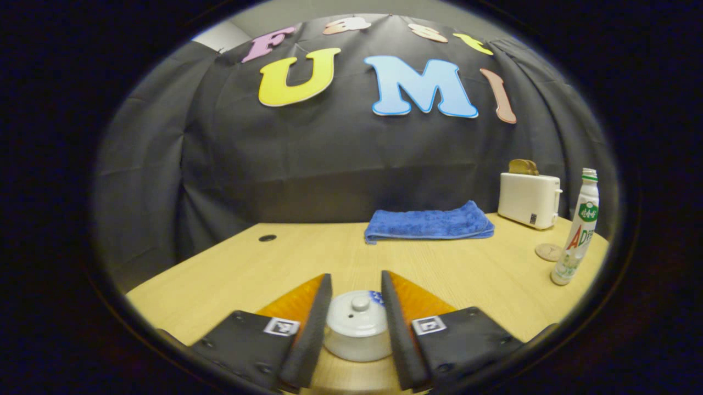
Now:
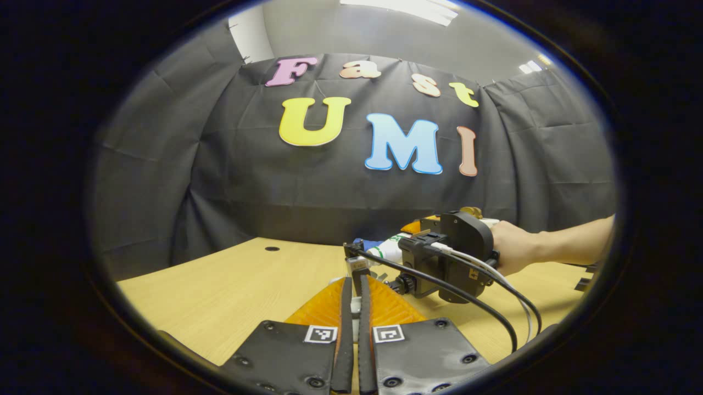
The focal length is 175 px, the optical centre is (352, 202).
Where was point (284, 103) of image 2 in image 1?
[262, 69]
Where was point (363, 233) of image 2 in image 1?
[390, 203]
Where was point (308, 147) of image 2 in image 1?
[296, 105]
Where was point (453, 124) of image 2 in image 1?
[474, 66]
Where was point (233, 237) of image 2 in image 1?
[233, 229]
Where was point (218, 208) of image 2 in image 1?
[212, 198]
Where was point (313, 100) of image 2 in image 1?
[295, 58]
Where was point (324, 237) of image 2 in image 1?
[337, 213]
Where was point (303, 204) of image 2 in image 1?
[301, 176]
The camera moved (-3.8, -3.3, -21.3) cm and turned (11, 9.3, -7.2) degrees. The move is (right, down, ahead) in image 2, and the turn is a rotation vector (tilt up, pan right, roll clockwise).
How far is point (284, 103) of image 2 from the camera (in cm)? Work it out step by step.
Match in image 1: (262, 69)
Lens distortion: too large to triangulate
Depth by eye ≈ 76.0 cm
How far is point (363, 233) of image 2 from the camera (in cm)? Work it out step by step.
Match in image 1: (390, 203)
Lens distortion: small
Corrected for the turn = (390, 203) rotated by (-11, -9.3, 7.2) degrees = (359, 240)
Parallax in y = 240 - 233 = 7 px, too small to triangulate
Depth by eye ≈ 78.3 cm
